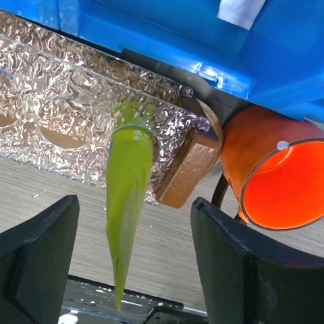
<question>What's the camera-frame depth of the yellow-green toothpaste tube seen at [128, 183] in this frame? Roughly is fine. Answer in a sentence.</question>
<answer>The yellow-green toothpaste tube seen at [128, 183] lies at roughly 6 inches from the camera.</answer>
